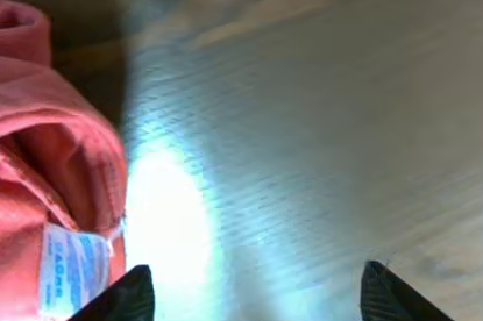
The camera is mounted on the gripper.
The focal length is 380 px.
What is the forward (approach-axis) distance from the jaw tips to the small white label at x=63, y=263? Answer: 0.041 metres
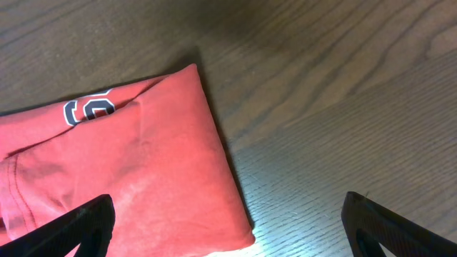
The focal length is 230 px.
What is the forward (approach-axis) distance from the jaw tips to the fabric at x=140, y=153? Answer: 0.099 metres
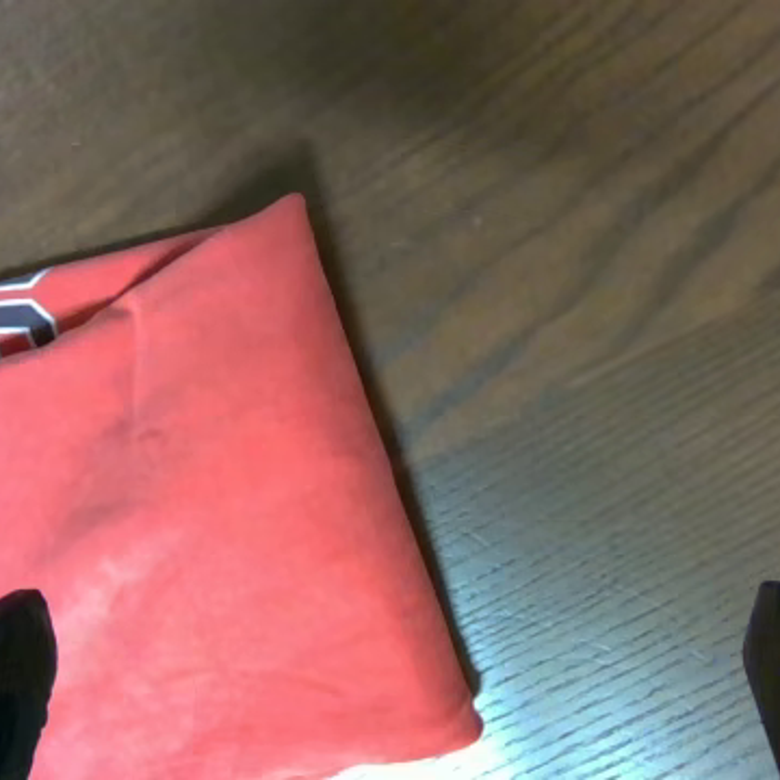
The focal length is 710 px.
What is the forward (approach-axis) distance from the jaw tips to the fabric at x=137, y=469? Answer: 0.098 metres
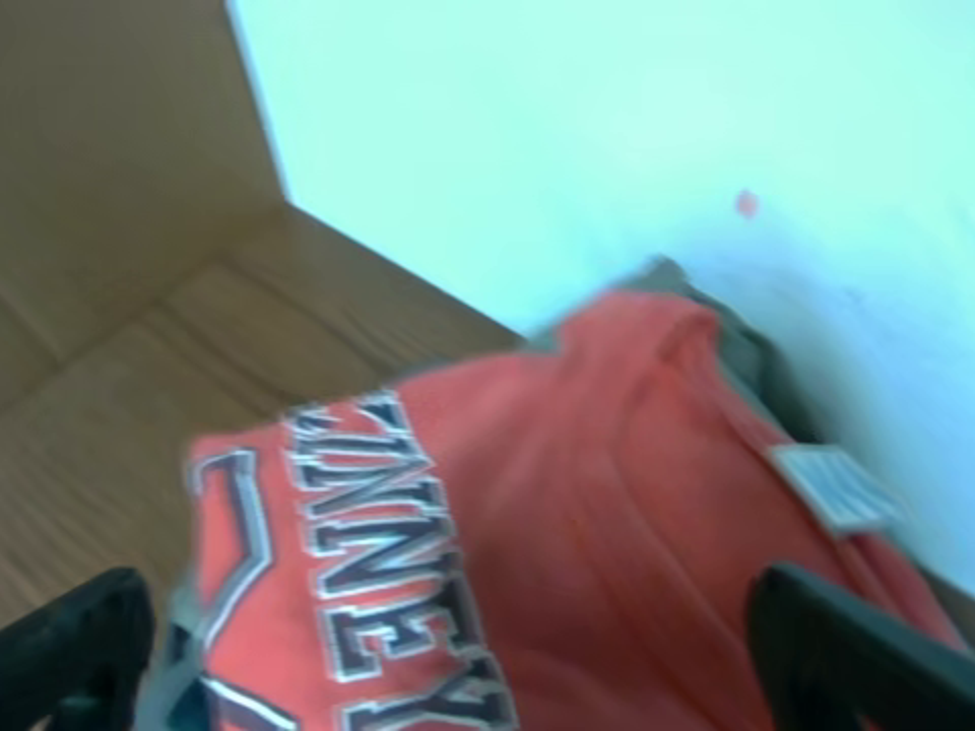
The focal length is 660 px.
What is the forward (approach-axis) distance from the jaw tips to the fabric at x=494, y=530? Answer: 0.096 metres
